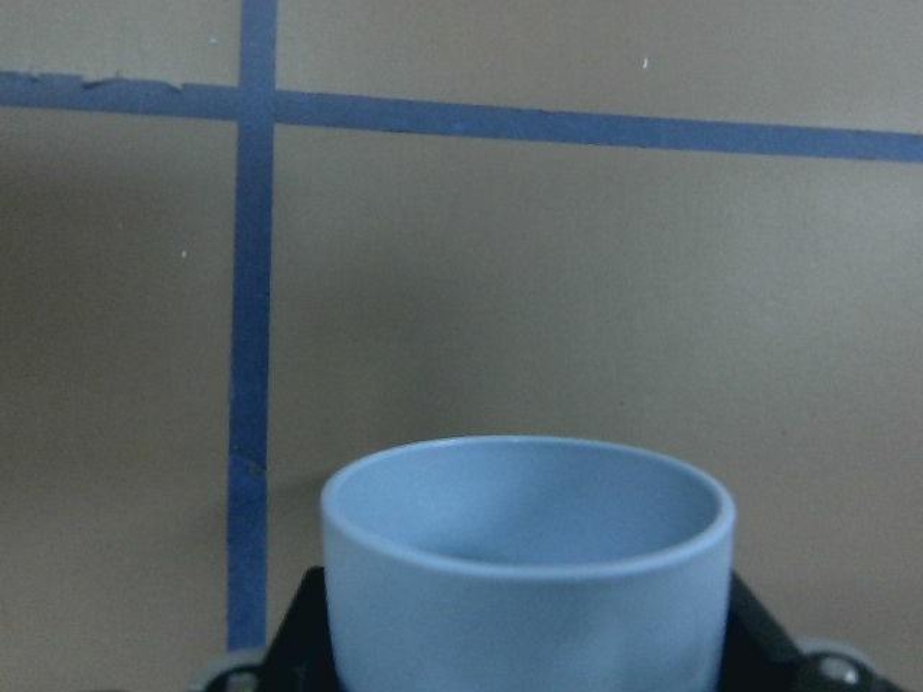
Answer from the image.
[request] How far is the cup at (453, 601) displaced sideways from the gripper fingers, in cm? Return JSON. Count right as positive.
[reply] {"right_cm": -1.4}
